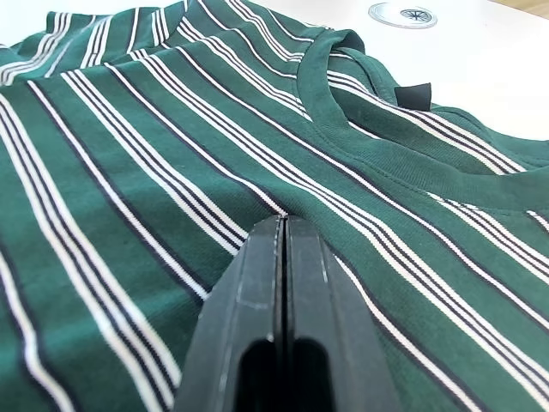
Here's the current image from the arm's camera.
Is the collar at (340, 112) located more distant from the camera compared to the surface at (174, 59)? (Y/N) N
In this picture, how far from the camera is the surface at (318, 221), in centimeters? about 10.1 cm
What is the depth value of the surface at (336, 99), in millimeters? about 159 mm
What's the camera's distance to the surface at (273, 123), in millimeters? about 148 mm
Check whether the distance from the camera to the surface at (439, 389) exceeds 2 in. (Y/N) Y
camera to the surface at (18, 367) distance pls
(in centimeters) about 9.1 cm
